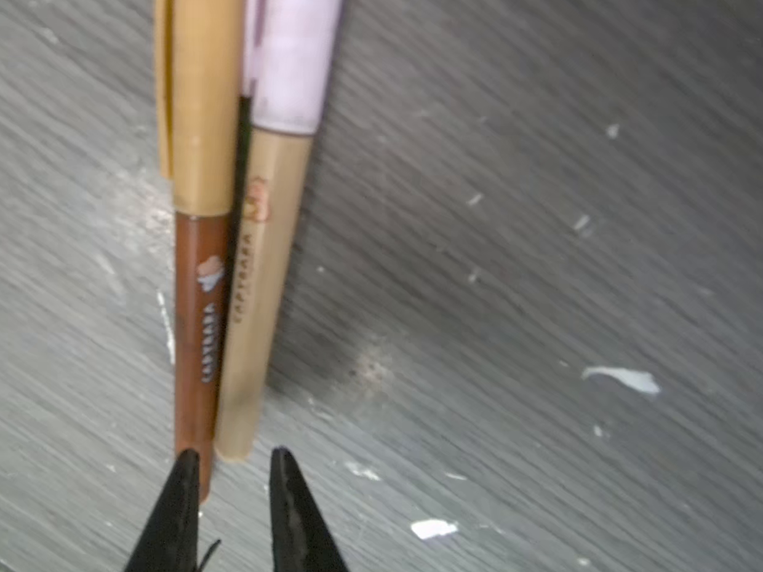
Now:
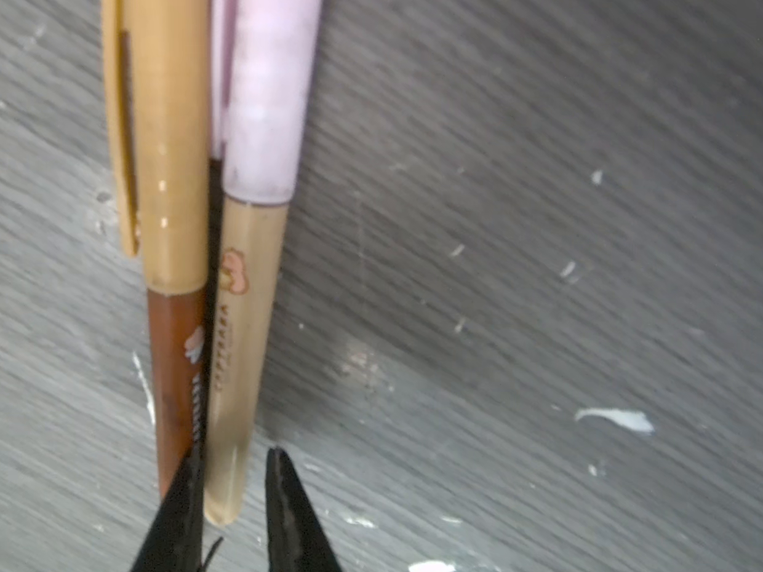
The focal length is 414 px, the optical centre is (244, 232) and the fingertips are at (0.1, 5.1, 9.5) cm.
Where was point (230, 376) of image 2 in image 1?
[249, 307]
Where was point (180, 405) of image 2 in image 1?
[196, 328]
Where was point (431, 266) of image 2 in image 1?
[448, 213]
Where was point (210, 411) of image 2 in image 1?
[227, 344]
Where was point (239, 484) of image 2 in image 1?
[249, 431]
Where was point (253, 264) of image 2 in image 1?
[277, 194]
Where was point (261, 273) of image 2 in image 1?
[284, 203]
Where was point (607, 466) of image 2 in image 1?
[612, 428]
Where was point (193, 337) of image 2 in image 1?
[211, 262]
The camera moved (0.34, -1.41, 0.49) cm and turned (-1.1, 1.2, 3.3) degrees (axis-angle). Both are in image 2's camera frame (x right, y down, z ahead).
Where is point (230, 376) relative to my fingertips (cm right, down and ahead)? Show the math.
Same point in image 1: (249, 307)
Lens distortion: small
With the camera's turn undone = (249, 307) rotated by (1.1, -1.2, -3.3) degrees = (244, 299)
Parallax in y = 299 - 376 = -77 px
Pixels from centre = 299 - 232 = 67 px
Depth = (focal length * move down - pixels from centre * move ahead) / parallax = (414 * (-1.41) - 67 * 0.49) / (-77) = (-583.74 - 32.83) / (-77) = -616.57 / (-77) = 8.0 cm
Right of the camera: about -0.3 cm
Down from the camera: about 2.6 cm
Offset = (right, down, depth) - fingertips = (-0.3, 2.6, 8.0) - (0.1, 5.1, 9.5) = (-0.4, -2.5, -1.5) cm
Would closing now pinch that exact spot? no
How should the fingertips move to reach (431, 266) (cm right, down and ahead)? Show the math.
Same point in image 1: (448, 213)
Lens distortion: small
With the camera's turn undone = (448, 213) rotated by (1.1, -1.2, -3.3) degrees = (436, 194)
Parallax in y = 194 - 266 = -72 px
Pixels from centre = 194 - 232 = -38 px
Depth = (focal length * move down - pixels from centre * move ahead) / parallax = (414 * (-1.41) - (-38) * 0.49) / (-72) = (-583.74 - (-18.62)) / (-72) = -565.12 / (-72) = 7.8 cm
Right of the camera = (x - centre x) * depth / focal length = (431 - 244) * 7.8 / 414 = 3.5 cm
Down from the camera = (y - centre y) * depth / focal length = (266 - 232) * 7.8 / 414 = 0.6 cm
Offset = (right, down, depth) - fingertips = (3.5, 0.6, 7.8) - (0.1, 5.1, 9.5) = (3.4, -4.5, -1.7) cm
Would closing now pinch that exact spot? no
